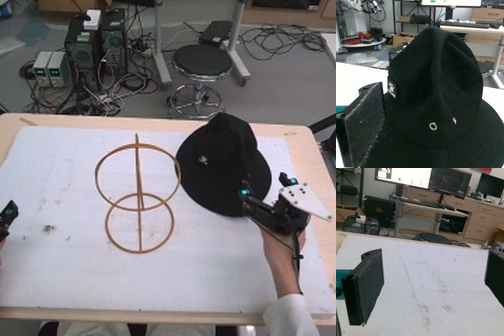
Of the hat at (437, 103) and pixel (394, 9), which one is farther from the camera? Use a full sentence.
As for pixel (394, 9) and the hat at (437, 103), the farther away is pixel (394, 9).

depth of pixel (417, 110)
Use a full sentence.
The photo places pixel (417, 110) at a depth of 19.1 cm.

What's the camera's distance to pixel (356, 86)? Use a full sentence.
In this image, the depth of pixel (356, 86) is roughly 41.3 cm.

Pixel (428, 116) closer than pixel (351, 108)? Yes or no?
No

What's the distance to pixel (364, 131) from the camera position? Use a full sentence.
From where the picture was taken, pixel (364, 131) is about 7.8 cm away.

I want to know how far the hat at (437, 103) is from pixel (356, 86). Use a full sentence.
The estimated distance from pixel (356, 86) to the hat at (437, 103) is 30.4 cm.

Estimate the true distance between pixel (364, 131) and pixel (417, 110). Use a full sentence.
From pixel (364, 131) to pixel (417, 110) it is 11.6 cm.

